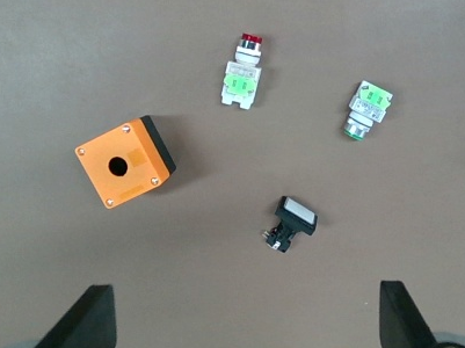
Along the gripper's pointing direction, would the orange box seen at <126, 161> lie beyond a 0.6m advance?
No
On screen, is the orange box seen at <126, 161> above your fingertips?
Yes
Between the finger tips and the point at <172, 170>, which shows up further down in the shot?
The finger tips
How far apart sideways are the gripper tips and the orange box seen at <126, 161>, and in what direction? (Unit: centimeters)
Left: 15.5cm
